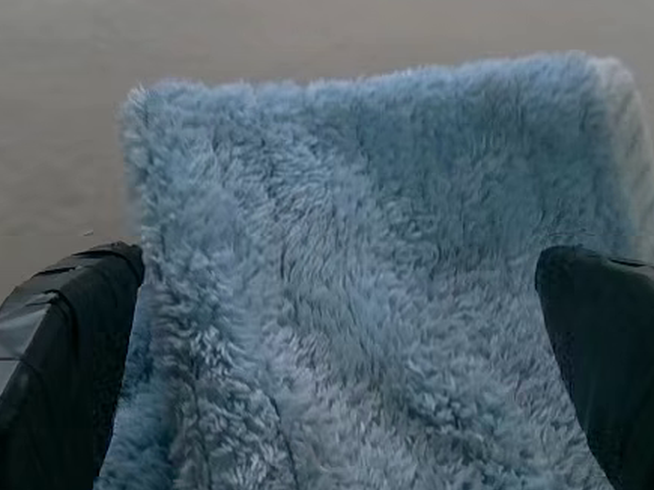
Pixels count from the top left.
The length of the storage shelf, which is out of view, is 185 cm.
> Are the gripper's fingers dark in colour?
Yes, they are black.
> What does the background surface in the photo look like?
A plain, greyish-brown surface
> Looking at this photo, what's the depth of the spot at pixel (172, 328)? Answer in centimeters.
9.9 cm
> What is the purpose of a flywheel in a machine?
A flywheel stores rotational energy and helps to keep the machine's speed steady.
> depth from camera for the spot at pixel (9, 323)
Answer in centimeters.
6.5 cm
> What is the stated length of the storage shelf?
185 cm
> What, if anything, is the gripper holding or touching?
A fluffy blue cloth
